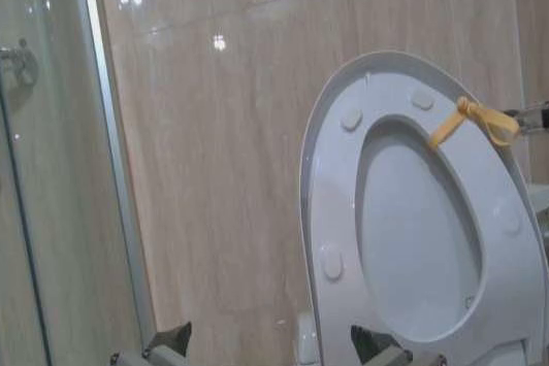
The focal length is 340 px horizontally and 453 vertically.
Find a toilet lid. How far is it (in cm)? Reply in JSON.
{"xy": [424, 242], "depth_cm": 59.9}
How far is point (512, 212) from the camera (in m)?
0.53
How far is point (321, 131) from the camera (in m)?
0.60
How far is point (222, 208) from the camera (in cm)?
86.7
